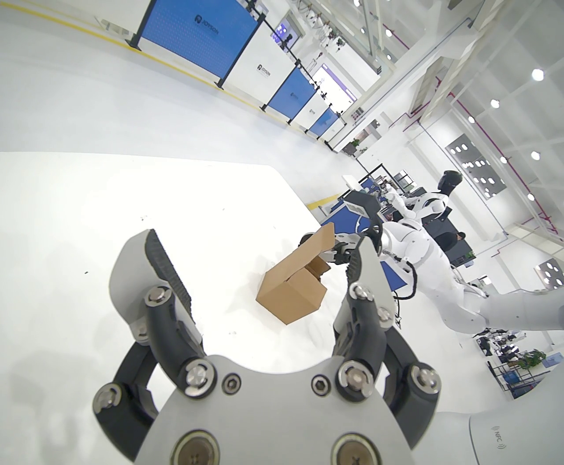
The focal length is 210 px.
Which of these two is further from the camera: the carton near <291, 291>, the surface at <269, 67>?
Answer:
The surface at <269, 67>.
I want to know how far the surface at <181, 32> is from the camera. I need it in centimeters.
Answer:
About 228 centimeters.
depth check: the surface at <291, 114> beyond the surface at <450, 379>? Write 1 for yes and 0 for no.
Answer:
1
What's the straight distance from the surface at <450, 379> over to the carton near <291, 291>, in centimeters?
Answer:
About 444 centimeters.
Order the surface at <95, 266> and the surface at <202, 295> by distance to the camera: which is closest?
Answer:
The surface at <95, 266>.
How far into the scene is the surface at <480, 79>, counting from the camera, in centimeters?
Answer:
About 437 centimeters.
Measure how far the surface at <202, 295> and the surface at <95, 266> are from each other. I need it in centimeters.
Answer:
About 14 centimeters.
